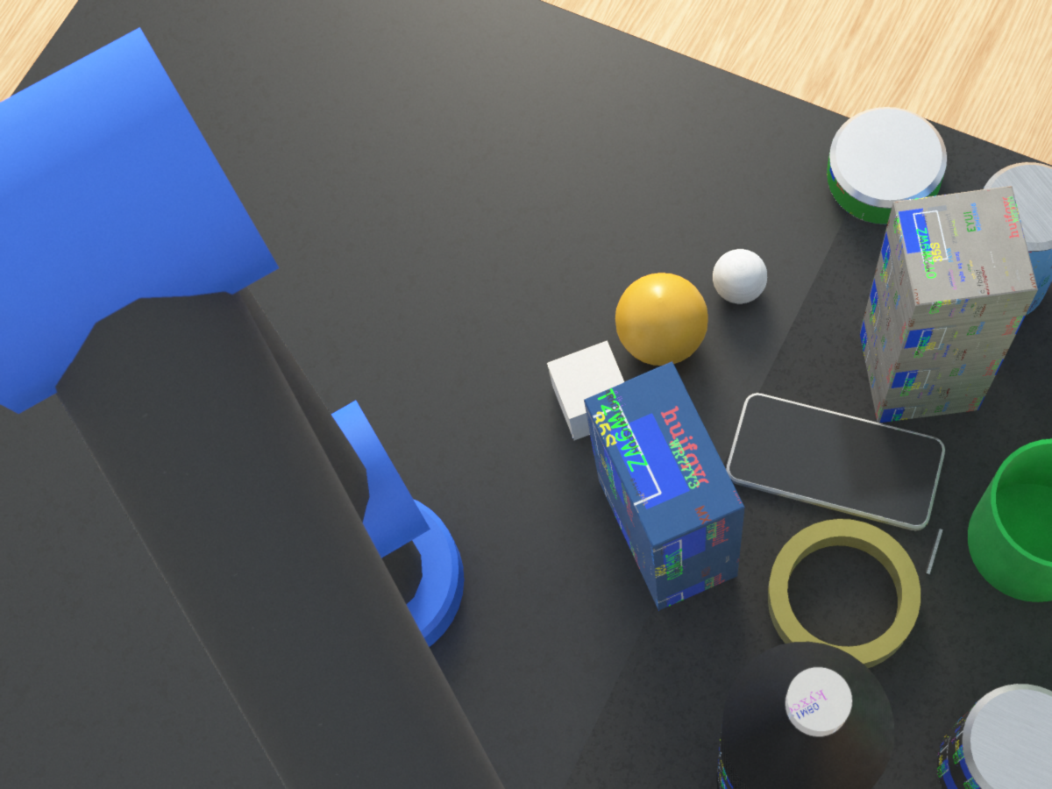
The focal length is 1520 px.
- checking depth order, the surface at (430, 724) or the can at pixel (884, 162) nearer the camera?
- The surface at (430, 724)
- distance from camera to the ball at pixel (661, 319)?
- 42.0 inches
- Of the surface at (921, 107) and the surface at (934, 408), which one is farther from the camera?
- The surface at (921, 107)
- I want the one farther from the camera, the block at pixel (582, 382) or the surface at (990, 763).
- The block at pixel (582, 382)
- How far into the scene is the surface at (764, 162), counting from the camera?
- 46.2 inches
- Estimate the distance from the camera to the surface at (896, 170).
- 44.1 inches
